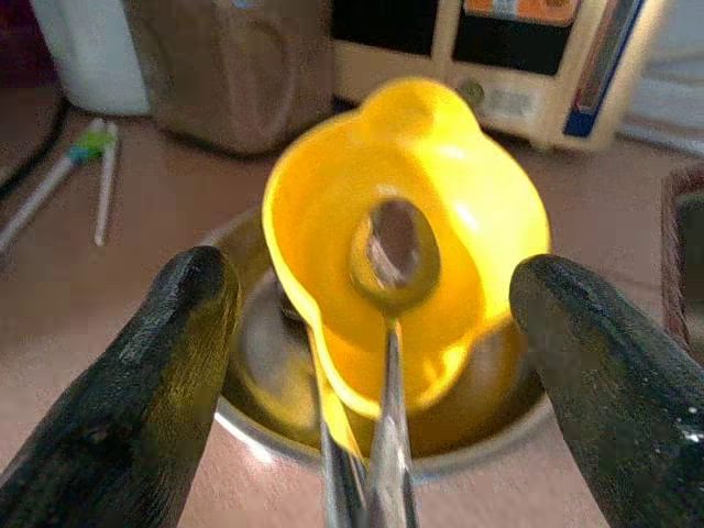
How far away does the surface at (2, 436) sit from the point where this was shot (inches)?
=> 7 in.
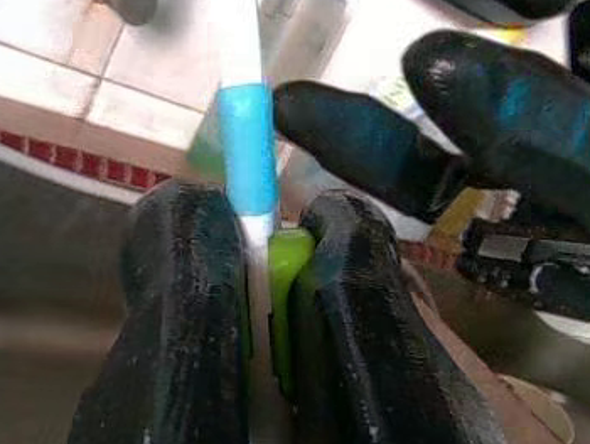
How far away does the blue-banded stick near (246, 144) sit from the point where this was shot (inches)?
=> 4 in.
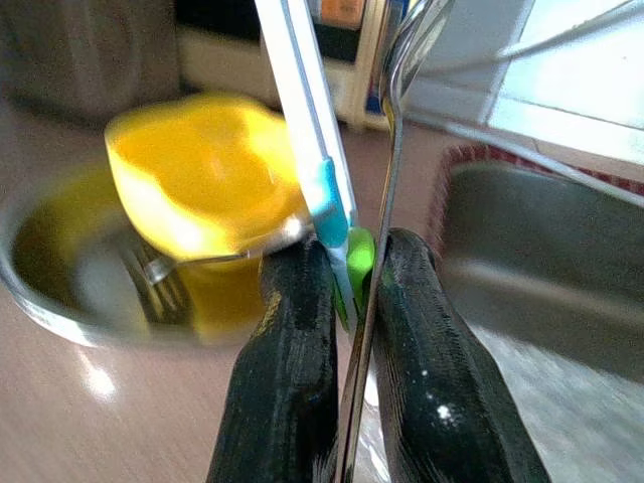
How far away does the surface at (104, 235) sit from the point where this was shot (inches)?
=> 8 in.
